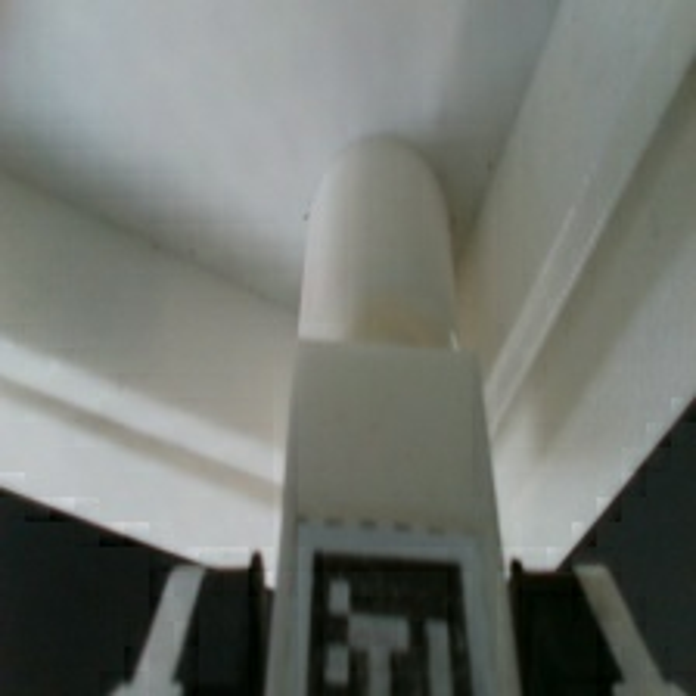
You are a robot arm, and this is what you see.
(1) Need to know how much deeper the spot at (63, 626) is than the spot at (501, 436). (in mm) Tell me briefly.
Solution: Close to 82 mm.
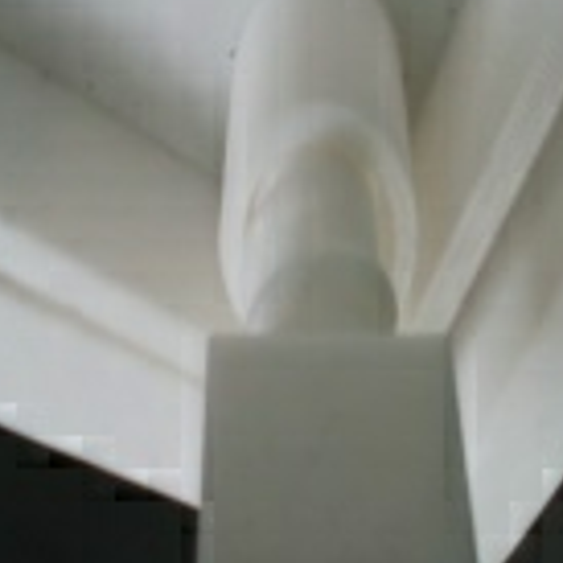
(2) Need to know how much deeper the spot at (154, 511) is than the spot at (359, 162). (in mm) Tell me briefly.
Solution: Close to 78 mm.
